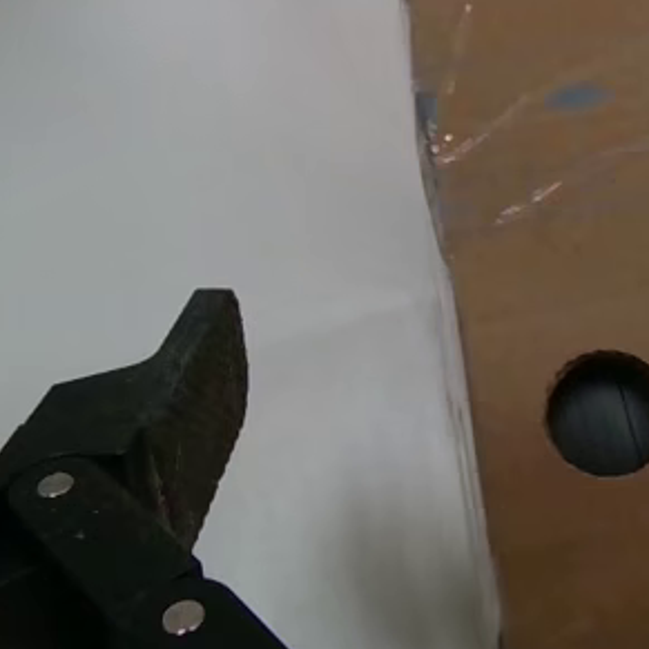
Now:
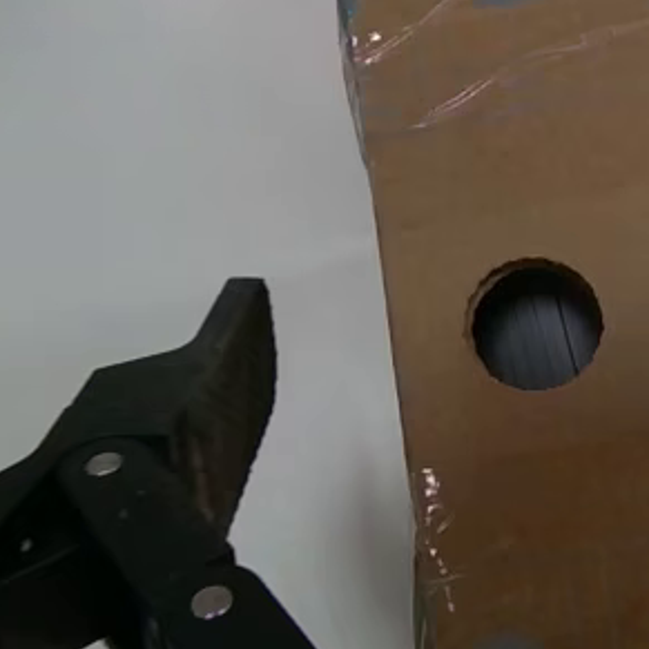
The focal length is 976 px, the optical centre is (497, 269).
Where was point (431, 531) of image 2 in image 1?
[513, 612]
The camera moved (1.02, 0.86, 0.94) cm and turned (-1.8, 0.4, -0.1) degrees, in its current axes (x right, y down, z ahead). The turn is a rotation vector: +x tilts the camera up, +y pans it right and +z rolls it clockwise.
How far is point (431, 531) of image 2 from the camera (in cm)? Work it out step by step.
Same point in image 1: (513, 612)
Lens distortion: small
With the camera's turn undone = (513, 612) rotated by (1.8, -0.4, 0.1) degrees = (505, 578)
Parallax in x = 505 − 431 = 74 px
Pixels from centre = 505 − 497 = 8 px
Depth = (focal length × move right − pixels from centre × move ahead) / parallax = (976 × 1.02 − 8 × 0.94) / 74 = (995.52 − 7.52) / 74 = 988 / 74 = 13.4 cm
